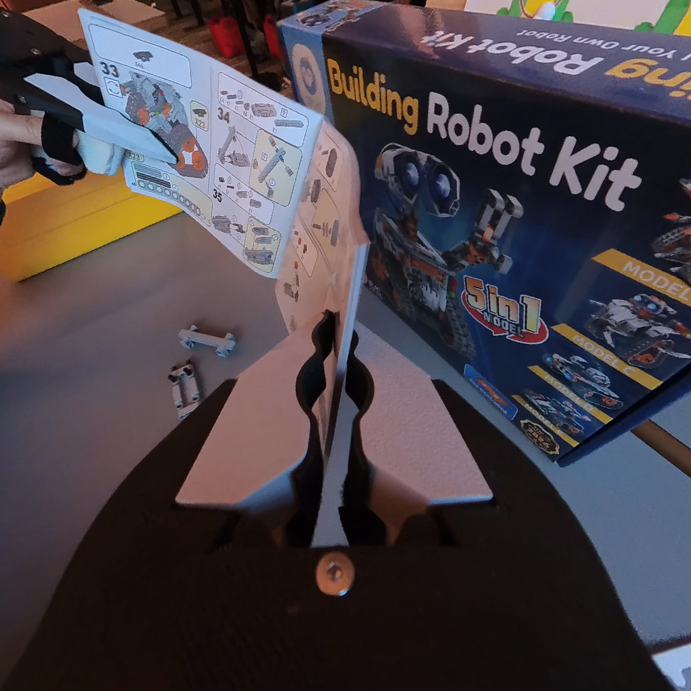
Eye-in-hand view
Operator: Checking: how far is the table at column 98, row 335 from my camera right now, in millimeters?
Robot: 394 mm
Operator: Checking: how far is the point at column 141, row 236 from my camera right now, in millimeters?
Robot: 506 mm
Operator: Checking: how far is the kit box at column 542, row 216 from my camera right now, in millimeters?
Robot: 145 mm
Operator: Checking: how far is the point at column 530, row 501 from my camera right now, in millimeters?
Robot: 65 mm
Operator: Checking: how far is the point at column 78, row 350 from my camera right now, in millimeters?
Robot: 383 mm
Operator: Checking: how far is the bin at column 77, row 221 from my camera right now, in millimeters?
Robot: 459 mm
